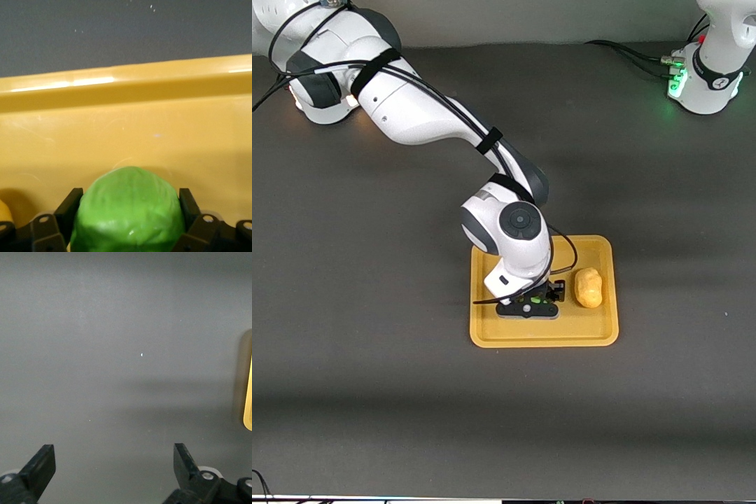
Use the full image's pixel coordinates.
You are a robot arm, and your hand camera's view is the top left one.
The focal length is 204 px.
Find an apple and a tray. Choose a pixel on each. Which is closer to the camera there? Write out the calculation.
Apple: at (127, 212), depth: about 11.1 cm
Tray: at (144, 89), depth: about 15.7 cm
Compare the depths: 11.1 < 15.7
Closer to the camera: apple
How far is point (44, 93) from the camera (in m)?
0.156
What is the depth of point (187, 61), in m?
0.145
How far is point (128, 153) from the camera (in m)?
0.173
